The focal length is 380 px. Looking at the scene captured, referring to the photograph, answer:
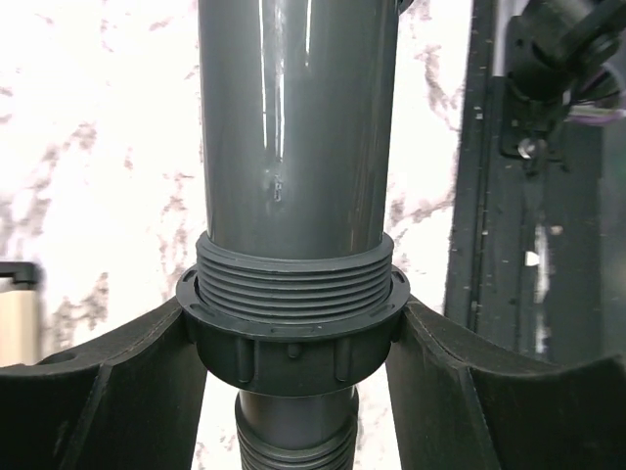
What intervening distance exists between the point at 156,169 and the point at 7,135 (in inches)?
8.54

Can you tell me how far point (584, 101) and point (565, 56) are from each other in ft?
0.470

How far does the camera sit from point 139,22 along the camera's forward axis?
536 millimetres

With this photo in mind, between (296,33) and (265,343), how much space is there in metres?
0.070

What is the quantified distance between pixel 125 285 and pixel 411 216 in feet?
1.092

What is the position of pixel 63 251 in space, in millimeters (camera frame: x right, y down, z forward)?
(-299, 14, 449)

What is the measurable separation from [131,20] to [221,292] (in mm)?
596

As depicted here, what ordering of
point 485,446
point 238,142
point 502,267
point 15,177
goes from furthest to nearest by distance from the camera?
point 15,177
point 502,267
point 238,142
point 485,446

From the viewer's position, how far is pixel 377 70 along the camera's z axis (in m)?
0.089

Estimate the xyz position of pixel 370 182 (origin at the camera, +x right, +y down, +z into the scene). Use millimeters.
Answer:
(14, -14, 96)

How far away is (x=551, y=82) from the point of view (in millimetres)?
416

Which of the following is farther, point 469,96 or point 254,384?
point 469,96

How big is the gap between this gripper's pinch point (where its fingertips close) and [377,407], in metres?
0.285

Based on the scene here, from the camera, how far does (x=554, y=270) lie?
1.332ft

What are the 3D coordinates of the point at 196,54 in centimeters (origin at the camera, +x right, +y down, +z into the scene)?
(-16.1, -25.0, 51.3)

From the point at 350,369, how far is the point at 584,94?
0.525 metres

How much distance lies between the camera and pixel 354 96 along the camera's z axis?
0.285ft

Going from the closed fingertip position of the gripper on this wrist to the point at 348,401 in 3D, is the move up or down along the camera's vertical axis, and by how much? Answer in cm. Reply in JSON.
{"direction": "down", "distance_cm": 3.4}

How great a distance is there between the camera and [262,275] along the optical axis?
9.1 cm

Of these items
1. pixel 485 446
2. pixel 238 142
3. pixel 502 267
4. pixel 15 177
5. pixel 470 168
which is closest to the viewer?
pixel 485 446

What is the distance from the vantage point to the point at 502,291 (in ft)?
1.332

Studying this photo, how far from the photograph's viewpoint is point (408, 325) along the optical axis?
0.102 meters

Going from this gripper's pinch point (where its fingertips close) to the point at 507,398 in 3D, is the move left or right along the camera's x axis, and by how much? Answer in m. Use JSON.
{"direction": "right", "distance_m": 0.032}

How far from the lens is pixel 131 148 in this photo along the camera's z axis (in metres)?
0.480

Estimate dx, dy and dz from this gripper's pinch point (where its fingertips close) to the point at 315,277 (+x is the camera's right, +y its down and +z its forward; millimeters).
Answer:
(6, -10, -58)

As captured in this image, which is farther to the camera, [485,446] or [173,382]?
[173,382]

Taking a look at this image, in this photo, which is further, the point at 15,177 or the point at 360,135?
the point at 15,177
